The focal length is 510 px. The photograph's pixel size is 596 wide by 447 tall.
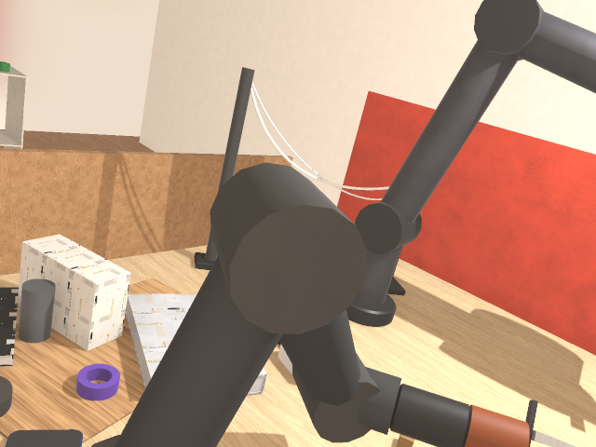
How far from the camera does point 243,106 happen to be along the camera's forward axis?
100.4cm

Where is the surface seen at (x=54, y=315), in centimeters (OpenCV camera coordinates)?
(-36.2, 13.6, 76.6)

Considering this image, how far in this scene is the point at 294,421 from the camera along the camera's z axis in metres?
0.71

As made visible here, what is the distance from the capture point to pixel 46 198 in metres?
1.15

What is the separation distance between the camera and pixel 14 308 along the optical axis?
76.9 cm

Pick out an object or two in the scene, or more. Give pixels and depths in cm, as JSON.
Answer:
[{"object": "box", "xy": [78, 289], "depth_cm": 72.8}, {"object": "cylinder", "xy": [36, 310], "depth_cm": 71.6}]

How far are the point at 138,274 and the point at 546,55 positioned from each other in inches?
32.19

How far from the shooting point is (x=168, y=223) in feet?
4.71

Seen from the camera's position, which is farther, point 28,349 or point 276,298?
point 28,349

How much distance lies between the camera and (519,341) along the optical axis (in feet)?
3.69

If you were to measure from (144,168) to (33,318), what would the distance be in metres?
0.65

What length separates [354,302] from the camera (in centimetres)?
103.2

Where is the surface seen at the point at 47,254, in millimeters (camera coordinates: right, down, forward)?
(-367, 46, 753)

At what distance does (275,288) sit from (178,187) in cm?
117.0

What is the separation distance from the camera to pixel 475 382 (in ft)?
3.01

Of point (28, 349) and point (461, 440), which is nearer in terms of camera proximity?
point (461, 440)

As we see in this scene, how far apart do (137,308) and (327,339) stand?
505mm
